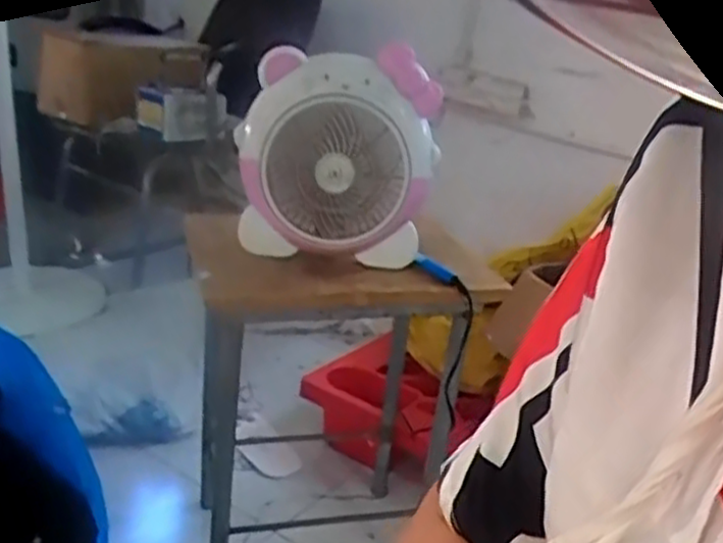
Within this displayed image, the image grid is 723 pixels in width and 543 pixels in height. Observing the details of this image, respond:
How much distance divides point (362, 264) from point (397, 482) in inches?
21.45

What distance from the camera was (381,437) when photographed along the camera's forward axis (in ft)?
4.546

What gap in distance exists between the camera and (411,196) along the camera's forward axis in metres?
1.010

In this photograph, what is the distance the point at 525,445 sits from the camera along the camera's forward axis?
1.139 ft

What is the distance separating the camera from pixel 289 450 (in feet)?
4.779

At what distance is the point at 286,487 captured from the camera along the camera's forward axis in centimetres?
141.3

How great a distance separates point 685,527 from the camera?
23.1cm

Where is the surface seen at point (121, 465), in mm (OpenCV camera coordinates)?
(-459, 372, 1467)

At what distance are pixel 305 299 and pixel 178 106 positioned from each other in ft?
3.785

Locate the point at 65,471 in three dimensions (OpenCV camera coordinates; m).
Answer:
(-0.380, 0.256, 0.985)

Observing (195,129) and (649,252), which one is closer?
(649,252)

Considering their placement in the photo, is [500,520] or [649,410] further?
[500,520]

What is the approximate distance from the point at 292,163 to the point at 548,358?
2.505 feet

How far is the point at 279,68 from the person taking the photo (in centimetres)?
104.9

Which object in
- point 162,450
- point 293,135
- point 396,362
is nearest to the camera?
point 293,135

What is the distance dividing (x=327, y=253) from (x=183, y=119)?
1.125 metres

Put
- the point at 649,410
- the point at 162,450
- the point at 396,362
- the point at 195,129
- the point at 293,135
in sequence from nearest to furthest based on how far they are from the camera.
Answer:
the point at 649,410 < the point at 293,135 < the point at 396,362 < the point at 162,450 < the point at 195,129

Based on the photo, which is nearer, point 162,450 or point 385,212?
point 385,212

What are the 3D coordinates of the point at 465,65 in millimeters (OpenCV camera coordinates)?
(299, -591, 2204)

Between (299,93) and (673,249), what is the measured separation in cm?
86.1

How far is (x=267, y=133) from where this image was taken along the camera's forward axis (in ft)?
3.380

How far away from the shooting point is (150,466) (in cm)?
149.9

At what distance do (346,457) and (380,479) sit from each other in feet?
0.411
